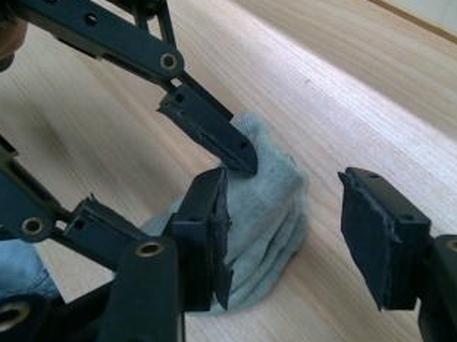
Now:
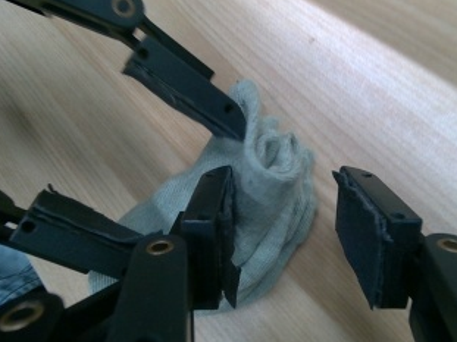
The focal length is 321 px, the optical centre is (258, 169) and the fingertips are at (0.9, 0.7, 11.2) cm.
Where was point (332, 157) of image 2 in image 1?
[324, 179]
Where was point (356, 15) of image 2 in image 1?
[344, 62]
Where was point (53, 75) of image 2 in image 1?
[78, 103]
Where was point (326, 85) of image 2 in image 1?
[319, 119]
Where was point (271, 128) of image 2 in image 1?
[272, 152]
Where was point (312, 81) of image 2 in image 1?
[307, 115]
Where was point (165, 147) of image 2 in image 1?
[177, 168]
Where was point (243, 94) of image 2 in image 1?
[248, 123]
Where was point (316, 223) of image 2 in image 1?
[309, 235]
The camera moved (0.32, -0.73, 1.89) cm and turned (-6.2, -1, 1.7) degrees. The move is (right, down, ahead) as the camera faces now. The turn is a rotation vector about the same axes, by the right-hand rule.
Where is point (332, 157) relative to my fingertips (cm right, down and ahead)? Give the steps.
In image 1: (324, 179)
Lens distortion: small
Corrected for the turn = (324, 179) rotated by (6.2, 1, -1.7) degrees = (330, 142)
Disparity in y = 142 - 157 = -15 px
Pixels from centre = 142 - 169 = -27 px
Depth = (focal length · move down - pixels from centre · move ahead) / disparity = (321 · (-0.73) - (-27) · 1.89) / (-15) = (-234.33 - (-51.03)) / (-15) = -183.3 / (-15) = 12.2 cm
Right of the camera = (x - centre x) · depth / focal length = (332 - 258) · 12.2 / 321 = 2.8 cm
Down from the camera = (y - centre y) · depth / focal length = (157 - 169) · 12.2 / 321 = -0.5 cm
Offset = (right, down, depth) - fingertips = (2.8, -0.5, 12.2) - (0.9, 0.7, 11.2) = (1.9, -1.2, 1.0) cm
Between the fingers? maybe
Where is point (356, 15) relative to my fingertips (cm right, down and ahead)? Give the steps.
In image 1: (344, 62)
Lens distortion: small
Corrected for the turn = (344, 62) rotated by (6.2, 1, -1.7) degrees = (350, 18)
Disparity in x = 350 - 356 = -6 px, too small to triangulate
Depth by eye ≈ 13.6 cm
Right of the camera = (x - centre x) · depth / focal length = (356 - 258) · 13.6 / 321 = 4.2 cm
Down from the camera = (y - centre y) · depth / focal length = (15 - 169) · 13.6 / 321 = -6.5 cm
Offset = (right, down, depth) - fingertips = (4.2, -6.5, 13.6) - (0.9, 0.7, 11.2) = (3.3, -7.2, 2.4) cm
Between the fingers? no
